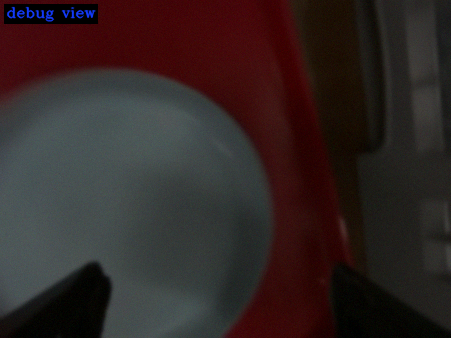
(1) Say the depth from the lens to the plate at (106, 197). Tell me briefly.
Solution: Looks like 17.7 centimeters.
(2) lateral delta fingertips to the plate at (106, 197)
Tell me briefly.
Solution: Close to 6.5 centimeters left.
